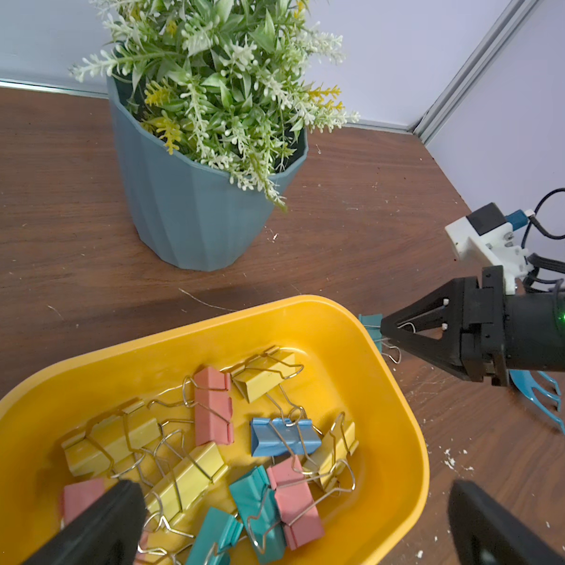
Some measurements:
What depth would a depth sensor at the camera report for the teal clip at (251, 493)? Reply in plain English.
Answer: Its depth is about 21.5 cm.
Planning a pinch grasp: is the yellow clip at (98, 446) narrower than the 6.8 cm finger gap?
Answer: yes
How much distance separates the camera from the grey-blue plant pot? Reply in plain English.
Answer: Its depth is about 22.2 cm.
